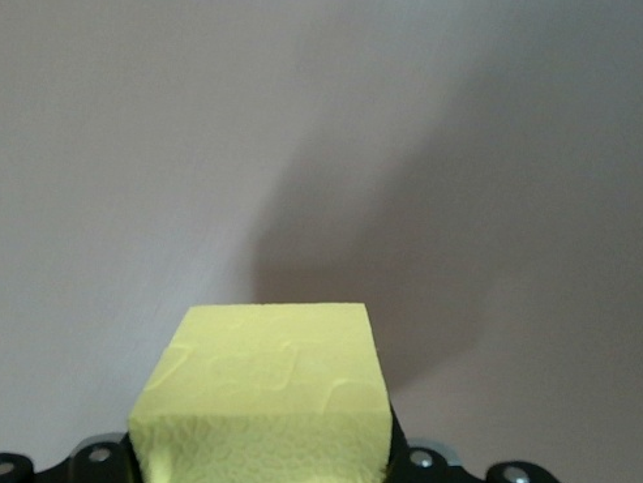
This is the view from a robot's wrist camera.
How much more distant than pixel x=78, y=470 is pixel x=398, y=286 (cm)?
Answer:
approximately 9.8 cm
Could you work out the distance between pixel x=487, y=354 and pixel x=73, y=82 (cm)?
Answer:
approximately 19.9 cm
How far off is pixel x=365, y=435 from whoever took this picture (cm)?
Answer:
approximately 11.3 cm
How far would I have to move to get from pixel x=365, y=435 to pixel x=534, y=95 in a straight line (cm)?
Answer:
approximately 14.2 cm
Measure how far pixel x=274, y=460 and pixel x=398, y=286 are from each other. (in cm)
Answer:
approximately 10.5 cm
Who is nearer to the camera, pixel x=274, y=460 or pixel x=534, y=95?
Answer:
pixel x=274, y=460
